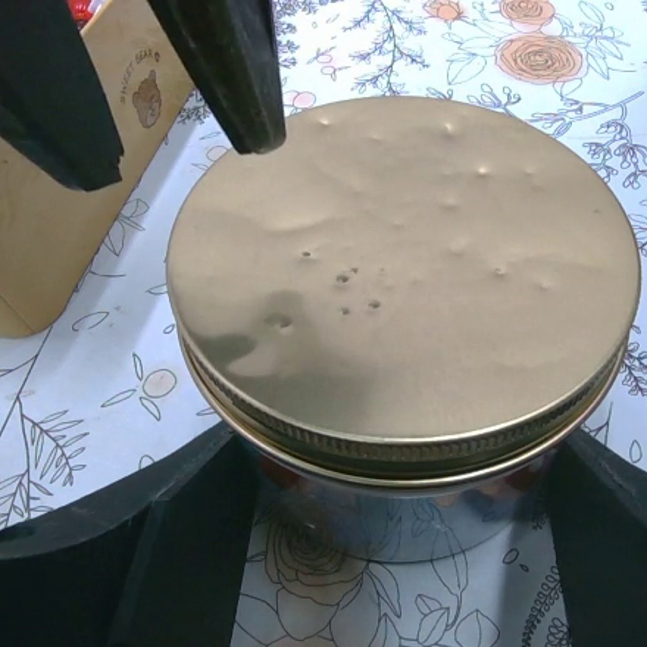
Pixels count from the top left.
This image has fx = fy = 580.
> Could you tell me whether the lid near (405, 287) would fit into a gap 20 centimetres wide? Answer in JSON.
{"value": true}
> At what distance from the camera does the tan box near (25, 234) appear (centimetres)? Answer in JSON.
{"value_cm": 15.6}
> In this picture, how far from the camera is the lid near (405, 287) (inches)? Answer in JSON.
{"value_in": 3.7}
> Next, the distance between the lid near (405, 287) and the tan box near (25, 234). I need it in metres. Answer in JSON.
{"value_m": 0.124}
